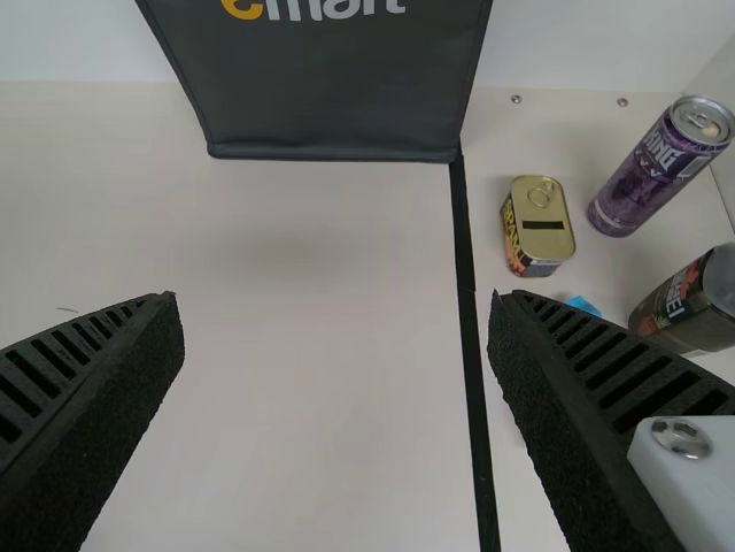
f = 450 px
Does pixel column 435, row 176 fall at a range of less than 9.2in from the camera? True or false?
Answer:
False.
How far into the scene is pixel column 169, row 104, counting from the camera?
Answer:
It's about 22.7in away.
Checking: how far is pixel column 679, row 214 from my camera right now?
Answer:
Estimated at 20.6in.
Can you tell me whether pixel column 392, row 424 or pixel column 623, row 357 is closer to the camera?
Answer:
The closer one is pixel column 623, row 357.
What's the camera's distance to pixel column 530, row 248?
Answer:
It's 17.5in away.
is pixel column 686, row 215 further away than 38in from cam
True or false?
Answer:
False.
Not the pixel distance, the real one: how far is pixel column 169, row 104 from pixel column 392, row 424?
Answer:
Around 19.0in.
